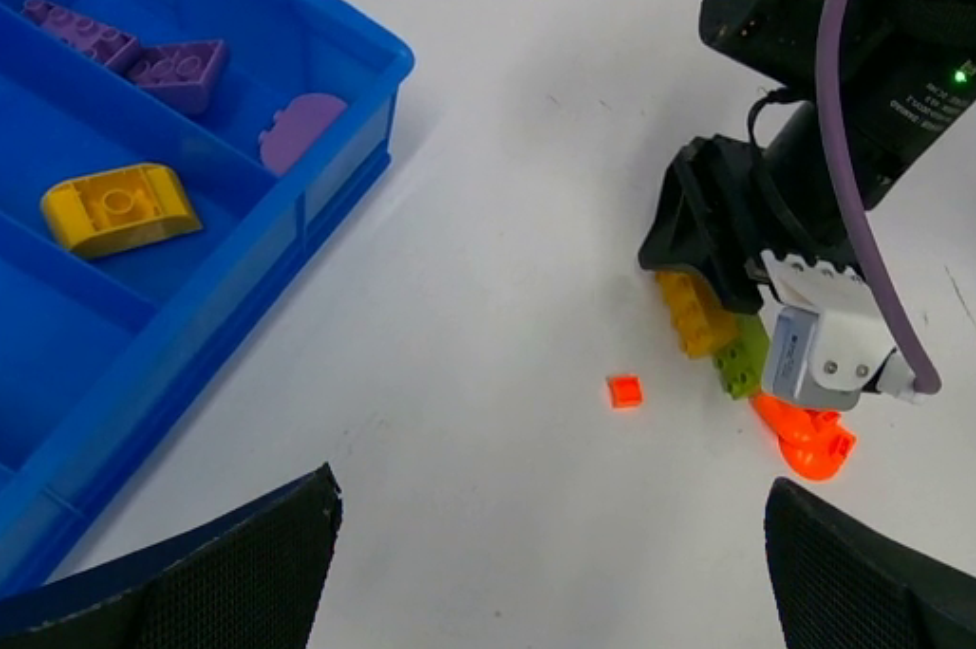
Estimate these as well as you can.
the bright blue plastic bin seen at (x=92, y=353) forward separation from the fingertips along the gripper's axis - 5.9 inches
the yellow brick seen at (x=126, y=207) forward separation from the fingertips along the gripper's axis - 8.5 inches
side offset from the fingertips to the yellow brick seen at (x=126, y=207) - Left by 8.5 inches
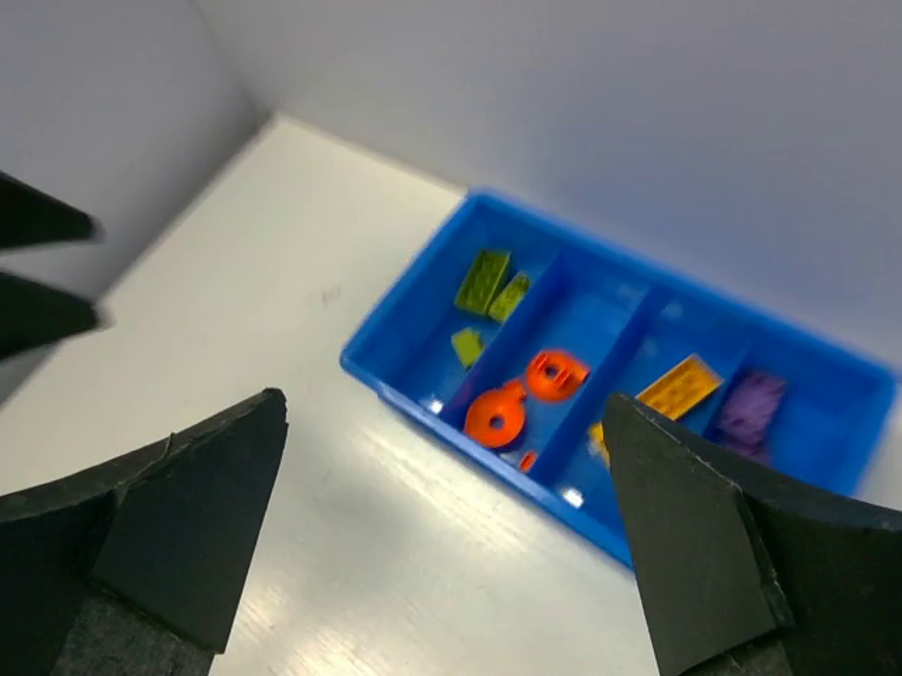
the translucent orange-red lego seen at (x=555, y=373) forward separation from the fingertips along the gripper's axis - 8.1 inches
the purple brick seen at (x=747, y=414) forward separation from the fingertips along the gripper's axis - 5.5 inches
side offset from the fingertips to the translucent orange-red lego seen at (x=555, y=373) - Right by 3.4 inches
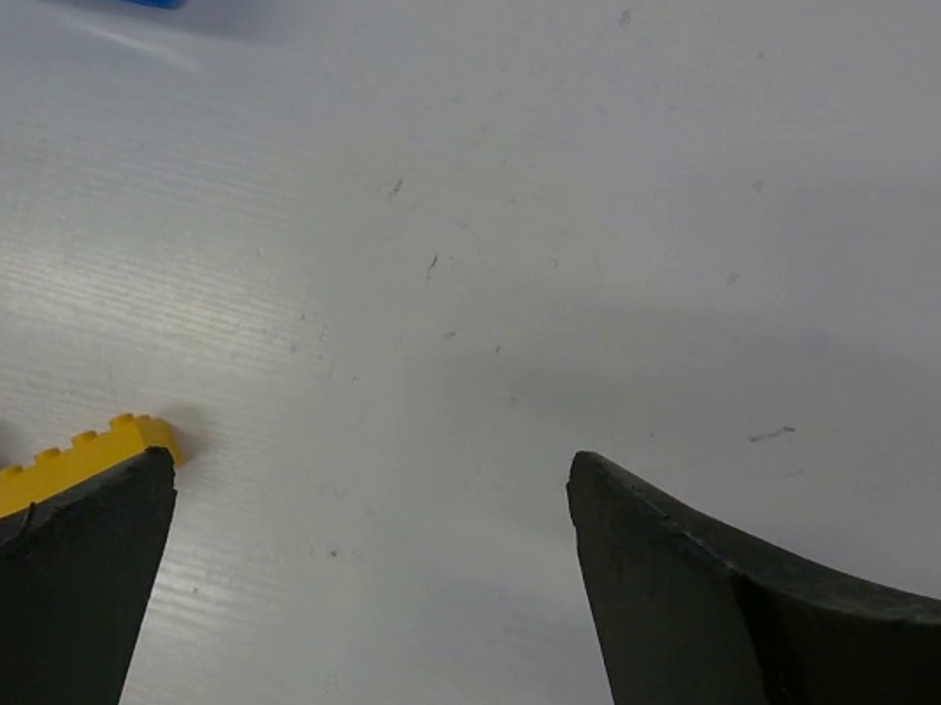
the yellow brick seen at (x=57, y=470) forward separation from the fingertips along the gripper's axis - 2.1 inches
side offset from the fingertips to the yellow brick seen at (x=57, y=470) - Left by 4.7 inches
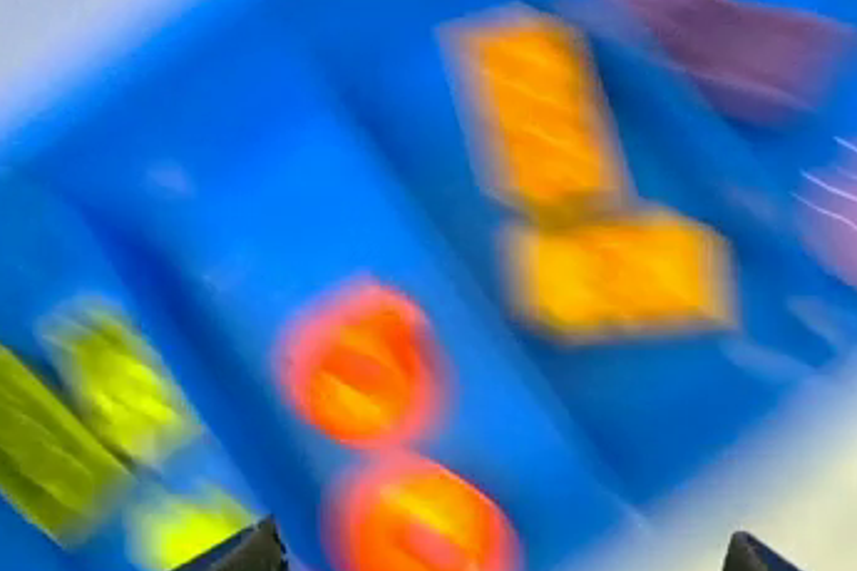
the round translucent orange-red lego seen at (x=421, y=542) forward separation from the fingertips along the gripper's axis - 3.2 inches
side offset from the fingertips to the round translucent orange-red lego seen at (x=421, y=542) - Left by 1.2 inches
